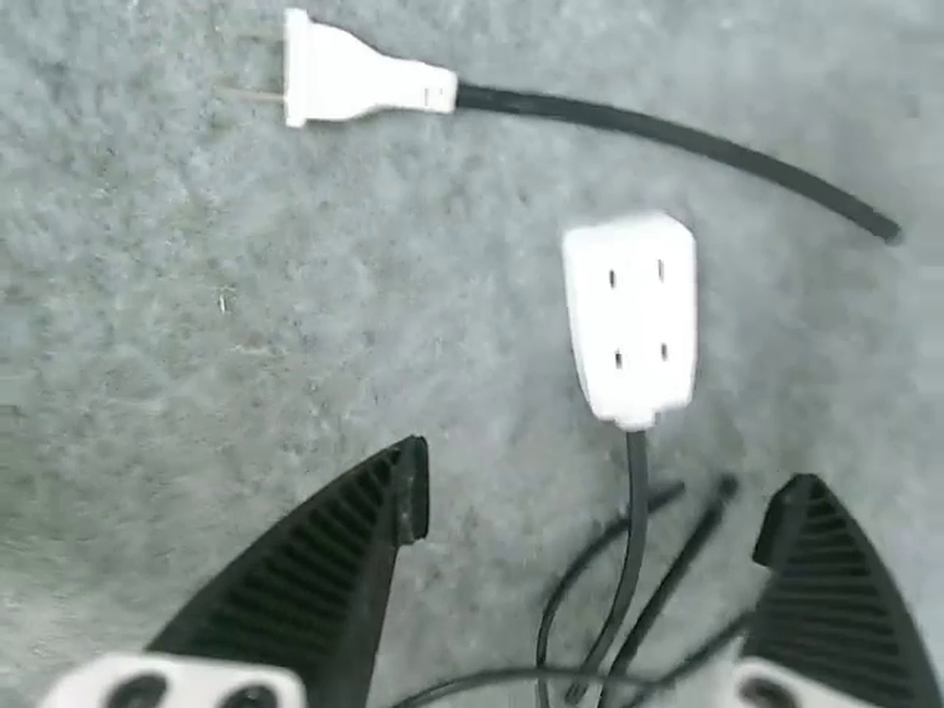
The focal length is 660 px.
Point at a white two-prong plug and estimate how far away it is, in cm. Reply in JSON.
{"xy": [347, 81], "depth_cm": 16.0}
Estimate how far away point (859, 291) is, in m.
0.196
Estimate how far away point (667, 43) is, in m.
0.165
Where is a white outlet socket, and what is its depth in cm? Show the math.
Location: (632, 317)
Edges: (625, 215), (645, 427)
Size in the image = sqrt((645 - 625)**2 + (427 - 215)**2) = 213 px
Actual size ~ 6.6 cm
Distance = focal length * actual size / size in the image = 660 * 6.6 / 213 = 20.5 cm
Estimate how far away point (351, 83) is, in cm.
16.0
